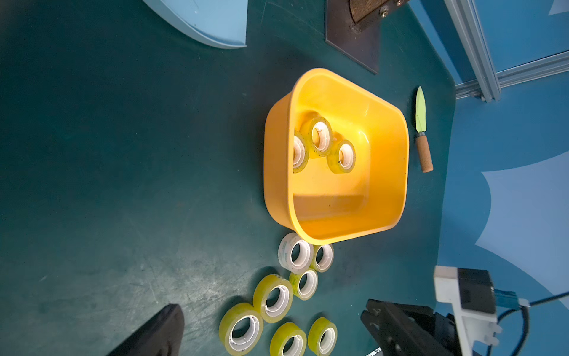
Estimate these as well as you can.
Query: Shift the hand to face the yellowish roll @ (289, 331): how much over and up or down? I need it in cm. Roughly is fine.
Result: 1 cm to the right / 18 cm down
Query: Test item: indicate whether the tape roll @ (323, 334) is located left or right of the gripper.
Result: right
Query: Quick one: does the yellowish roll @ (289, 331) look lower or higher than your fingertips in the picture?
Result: lower
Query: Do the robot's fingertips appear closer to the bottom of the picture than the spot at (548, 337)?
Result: no
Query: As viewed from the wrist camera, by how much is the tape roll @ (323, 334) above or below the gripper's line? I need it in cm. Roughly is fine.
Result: 24 cm down
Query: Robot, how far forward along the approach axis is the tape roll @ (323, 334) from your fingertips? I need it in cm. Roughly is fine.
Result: 12 cm
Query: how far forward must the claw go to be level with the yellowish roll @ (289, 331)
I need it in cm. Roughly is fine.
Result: 9 cm
